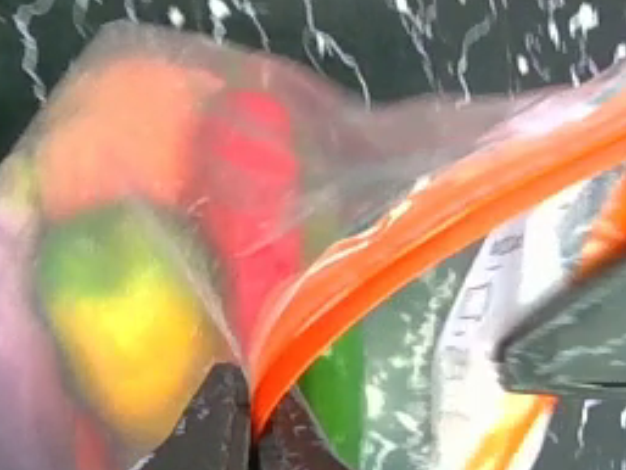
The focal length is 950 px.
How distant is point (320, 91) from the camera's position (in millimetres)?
442

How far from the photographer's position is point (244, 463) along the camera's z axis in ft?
0.336

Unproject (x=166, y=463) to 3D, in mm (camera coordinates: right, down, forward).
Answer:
(-16, 25, 100)

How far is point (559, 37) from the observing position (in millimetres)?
515

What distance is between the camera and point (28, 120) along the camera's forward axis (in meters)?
0.378

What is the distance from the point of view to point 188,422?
11.6cm

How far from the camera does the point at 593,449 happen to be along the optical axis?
1.606 feet

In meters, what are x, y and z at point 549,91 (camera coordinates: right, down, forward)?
(0.123, -0.075, 0.506)

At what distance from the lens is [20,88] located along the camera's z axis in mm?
379

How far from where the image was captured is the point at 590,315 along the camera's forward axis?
0.186 meters

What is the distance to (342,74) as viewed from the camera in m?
0.450

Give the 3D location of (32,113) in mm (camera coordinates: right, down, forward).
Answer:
(-113, -49, 379)
